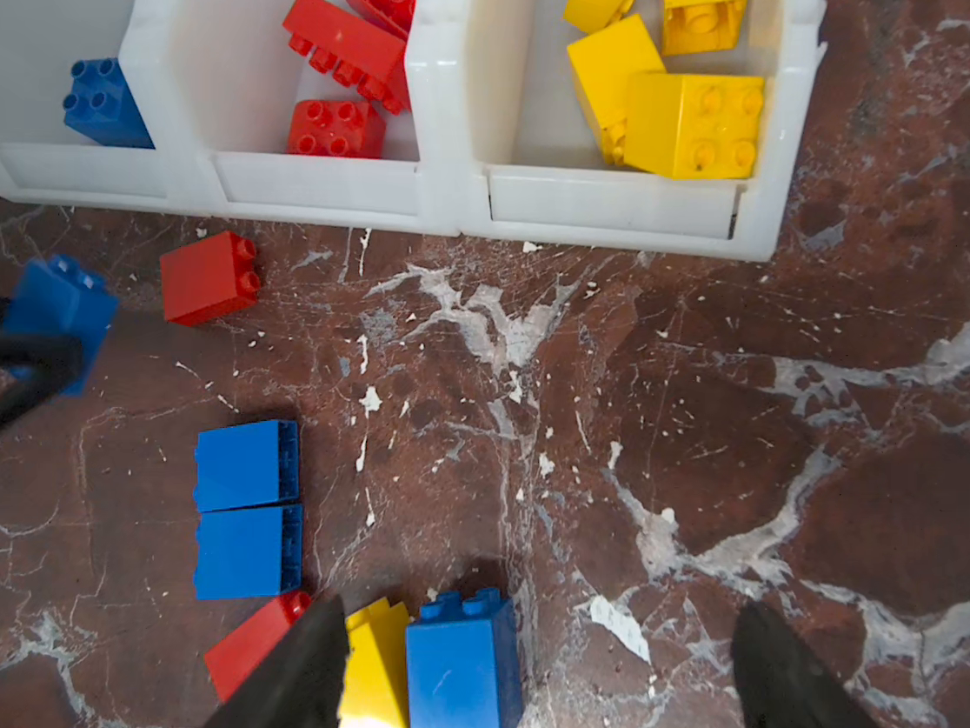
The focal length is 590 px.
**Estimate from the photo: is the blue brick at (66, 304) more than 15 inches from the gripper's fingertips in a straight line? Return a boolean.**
false

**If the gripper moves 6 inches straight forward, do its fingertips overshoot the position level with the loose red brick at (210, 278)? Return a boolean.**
false

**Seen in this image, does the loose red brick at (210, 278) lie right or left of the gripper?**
left

